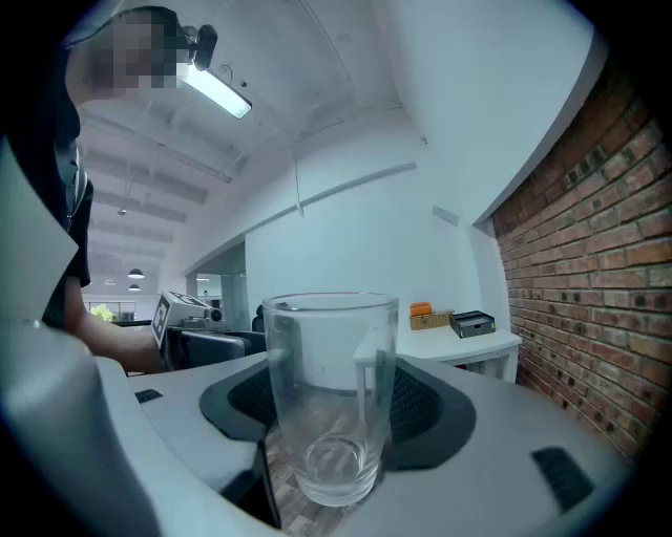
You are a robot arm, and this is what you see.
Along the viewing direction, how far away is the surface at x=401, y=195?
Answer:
124 centimeters.
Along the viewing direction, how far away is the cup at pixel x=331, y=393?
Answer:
7 centimeters.
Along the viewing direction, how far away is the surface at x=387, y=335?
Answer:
8 centimeters.
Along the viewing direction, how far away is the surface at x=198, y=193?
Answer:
262 centimeters.
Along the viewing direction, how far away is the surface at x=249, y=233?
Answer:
203 centimeters.
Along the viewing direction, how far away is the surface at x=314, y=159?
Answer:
159 centimeters.
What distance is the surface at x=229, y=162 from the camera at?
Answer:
I'd estimate 205 centimeters.
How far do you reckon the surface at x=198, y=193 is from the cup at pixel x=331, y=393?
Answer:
Around 430 centimeters.
